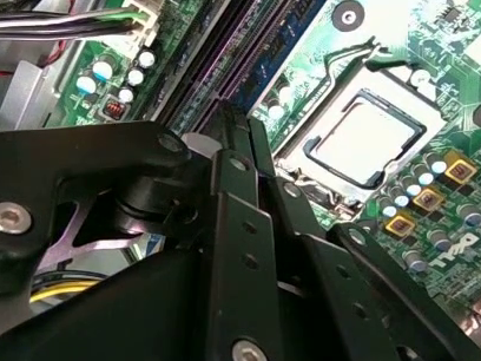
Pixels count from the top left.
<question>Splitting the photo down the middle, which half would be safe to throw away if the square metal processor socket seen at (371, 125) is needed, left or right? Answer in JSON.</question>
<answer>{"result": "left"}</answer>
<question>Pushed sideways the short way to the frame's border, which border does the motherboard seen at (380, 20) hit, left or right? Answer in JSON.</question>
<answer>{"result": "right"}</answer>
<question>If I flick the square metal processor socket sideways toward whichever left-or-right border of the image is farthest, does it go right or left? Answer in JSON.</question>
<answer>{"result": "left"}</answer>
